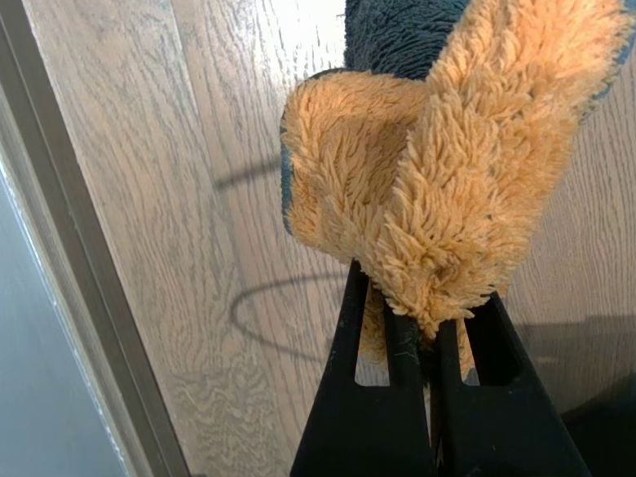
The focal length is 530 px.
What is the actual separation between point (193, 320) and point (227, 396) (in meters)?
0.106

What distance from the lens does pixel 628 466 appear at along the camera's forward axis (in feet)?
1.465

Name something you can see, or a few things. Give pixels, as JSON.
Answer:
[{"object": "cloth", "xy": [448, 170]}]

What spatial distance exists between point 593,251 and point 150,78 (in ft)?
1.458

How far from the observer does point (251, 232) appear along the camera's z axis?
535 mm

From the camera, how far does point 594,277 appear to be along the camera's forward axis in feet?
1.696

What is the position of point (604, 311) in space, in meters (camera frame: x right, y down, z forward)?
(0.299, 0.075, 0.531)

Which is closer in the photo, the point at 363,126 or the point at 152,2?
the point at 363,126

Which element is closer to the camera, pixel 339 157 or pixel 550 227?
pixel 339 157

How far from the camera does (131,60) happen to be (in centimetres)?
47.7

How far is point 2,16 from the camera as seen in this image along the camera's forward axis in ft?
1.460

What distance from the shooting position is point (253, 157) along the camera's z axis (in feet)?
1.651

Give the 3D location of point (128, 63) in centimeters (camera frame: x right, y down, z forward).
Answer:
(-16.1, -15.1, 47.8)

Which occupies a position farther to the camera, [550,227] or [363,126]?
[550,227]

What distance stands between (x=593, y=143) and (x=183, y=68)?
0.369 m

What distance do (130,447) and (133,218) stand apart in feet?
0.798

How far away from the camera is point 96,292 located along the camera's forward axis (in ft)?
1.752

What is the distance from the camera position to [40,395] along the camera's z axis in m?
0.477
